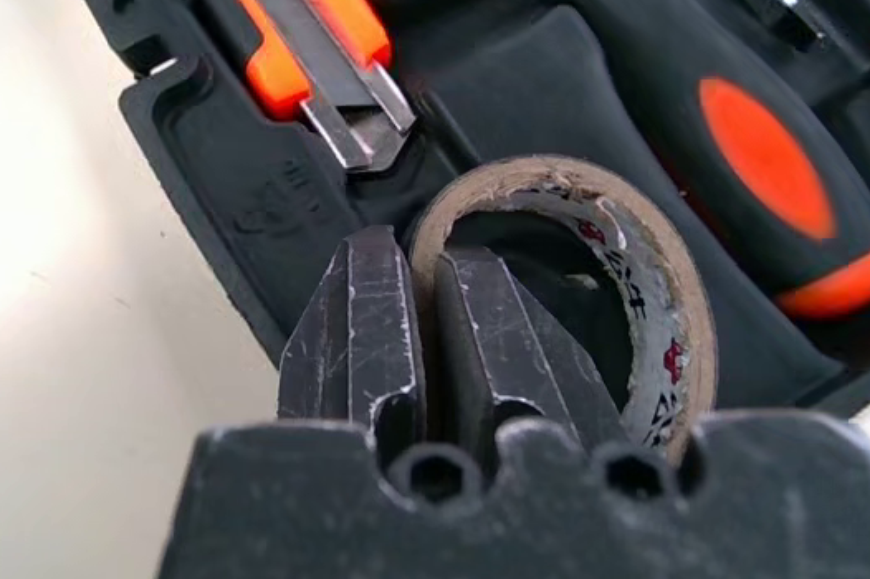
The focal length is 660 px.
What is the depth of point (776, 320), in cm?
11.0
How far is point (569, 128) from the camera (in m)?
0.12
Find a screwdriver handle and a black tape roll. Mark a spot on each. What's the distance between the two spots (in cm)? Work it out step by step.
Screwdriver handle: at (736, 139), depth ≈ 11.8 cm
Black tape roll: at (652, 288), depth ≈ 9.6 cm
Gap across the image ≈ 3.5 cm
Depth gap = 11.8 - 9.6 = 2.2 cm
Straight-line distance = sqrt(gap across the image^2 + depth gap^2) = sqrt(3.5^2 + 2.2^2) = 4.1 cm
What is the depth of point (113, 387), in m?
0.13
